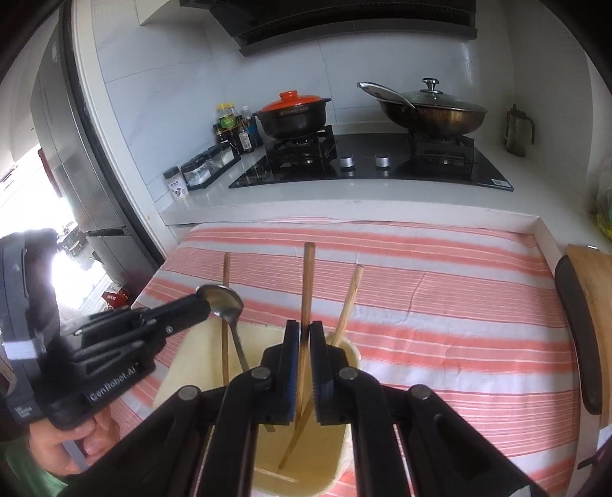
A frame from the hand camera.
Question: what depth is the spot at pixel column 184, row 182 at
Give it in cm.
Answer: Approximately 66.3 centimetres.

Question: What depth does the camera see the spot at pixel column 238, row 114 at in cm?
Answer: Somewhere near 84.4 centimetres.

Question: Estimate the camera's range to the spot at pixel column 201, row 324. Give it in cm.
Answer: That's 20.7 centimetres.

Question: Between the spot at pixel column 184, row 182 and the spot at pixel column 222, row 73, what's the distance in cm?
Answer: Around 61.4 centimetres.

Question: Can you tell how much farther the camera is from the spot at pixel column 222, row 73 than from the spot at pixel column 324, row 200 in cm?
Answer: The gap is 30.3 centimetres.

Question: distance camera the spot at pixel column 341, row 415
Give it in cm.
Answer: 6.8 centimetres, roughly.

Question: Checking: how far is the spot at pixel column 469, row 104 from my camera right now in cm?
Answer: Roughly 38.3 centimetres.

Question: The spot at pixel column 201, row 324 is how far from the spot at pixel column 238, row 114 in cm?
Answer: I get 96.8 centimetres.

